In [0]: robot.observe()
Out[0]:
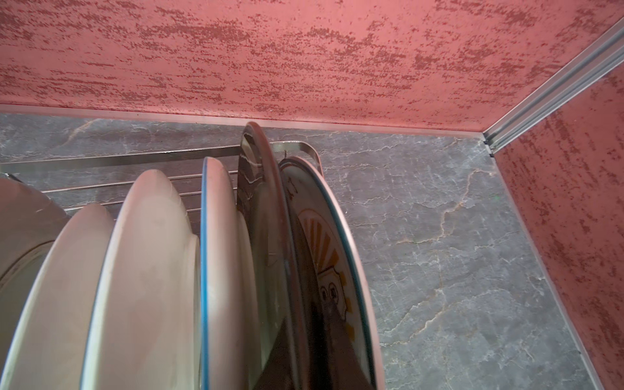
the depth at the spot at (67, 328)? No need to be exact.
4in
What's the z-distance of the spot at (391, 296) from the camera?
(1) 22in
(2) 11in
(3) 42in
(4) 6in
2
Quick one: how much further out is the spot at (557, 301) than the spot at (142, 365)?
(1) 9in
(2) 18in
1
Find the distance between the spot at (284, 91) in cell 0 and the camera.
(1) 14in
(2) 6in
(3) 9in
1
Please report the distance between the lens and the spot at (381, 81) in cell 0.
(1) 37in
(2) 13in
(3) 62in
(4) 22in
2
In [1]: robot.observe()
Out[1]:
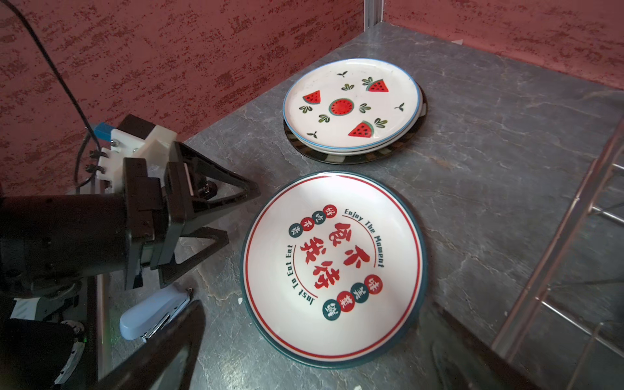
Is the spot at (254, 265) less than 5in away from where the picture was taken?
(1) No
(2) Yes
1
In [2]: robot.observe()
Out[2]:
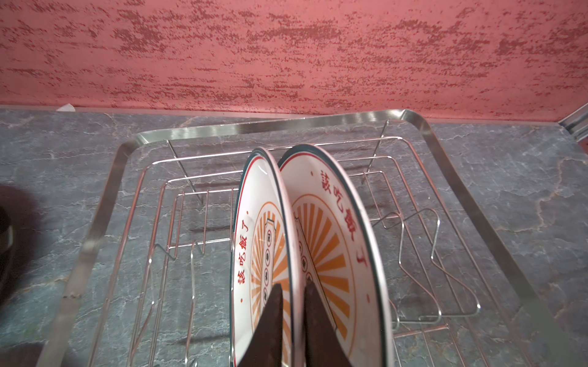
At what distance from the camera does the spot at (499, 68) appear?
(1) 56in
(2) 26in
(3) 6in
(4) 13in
4
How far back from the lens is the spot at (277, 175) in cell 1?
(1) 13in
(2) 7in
1
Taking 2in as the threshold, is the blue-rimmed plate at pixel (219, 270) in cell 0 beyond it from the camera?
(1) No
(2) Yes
2
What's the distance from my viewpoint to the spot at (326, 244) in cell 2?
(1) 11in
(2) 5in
2
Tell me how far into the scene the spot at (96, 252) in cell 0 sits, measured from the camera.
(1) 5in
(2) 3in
1
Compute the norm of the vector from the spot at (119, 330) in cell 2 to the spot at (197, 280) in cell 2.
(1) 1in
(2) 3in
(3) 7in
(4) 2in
2
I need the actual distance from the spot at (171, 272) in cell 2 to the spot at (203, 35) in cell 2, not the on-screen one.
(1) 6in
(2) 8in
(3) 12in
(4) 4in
3
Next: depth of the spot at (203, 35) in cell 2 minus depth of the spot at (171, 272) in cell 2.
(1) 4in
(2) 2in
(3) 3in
2
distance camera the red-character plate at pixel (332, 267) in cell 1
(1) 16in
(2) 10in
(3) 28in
2
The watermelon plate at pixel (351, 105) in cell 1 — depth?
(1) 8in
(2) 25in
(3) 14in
3
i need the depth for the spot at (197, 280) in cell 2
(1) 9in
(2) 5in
1
